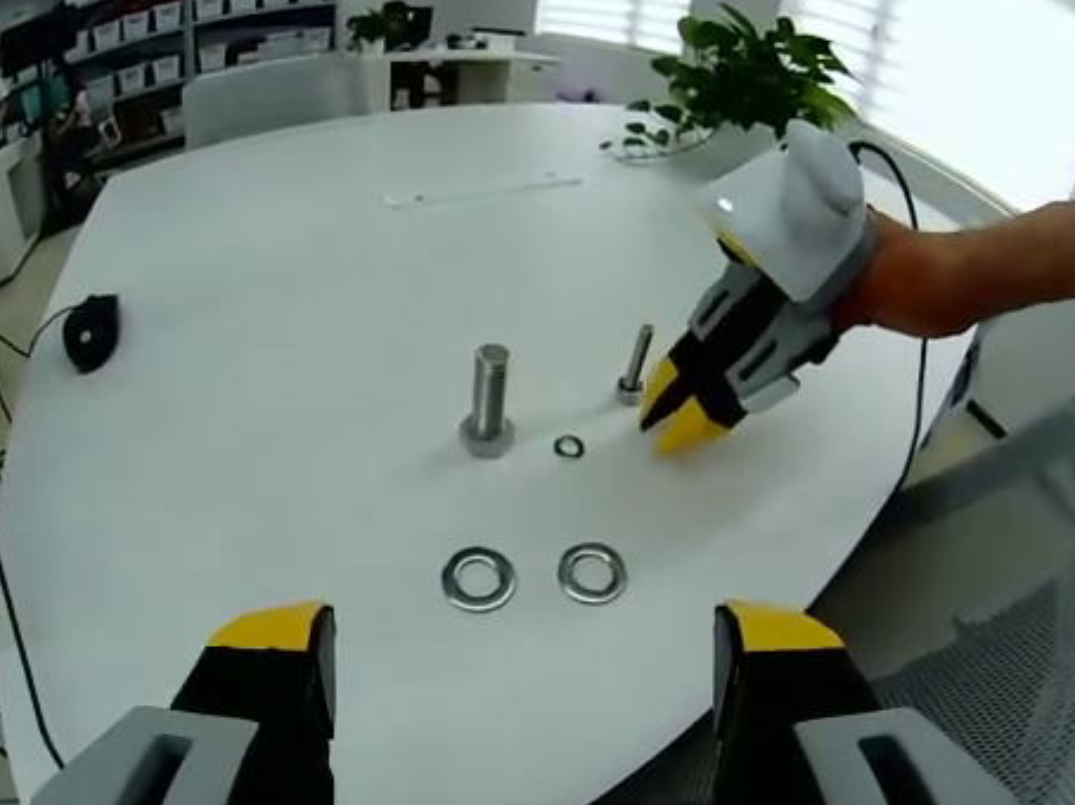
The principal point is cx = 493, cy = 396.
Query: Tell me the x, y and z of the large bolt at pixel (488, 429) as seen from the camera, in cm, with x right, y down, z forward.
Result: (-1.2, 2.1, 29.3)
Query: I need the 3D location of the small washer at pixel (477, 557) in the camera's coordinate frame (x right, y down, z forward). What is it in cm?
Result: (-1.7, 8.4, 24.9)
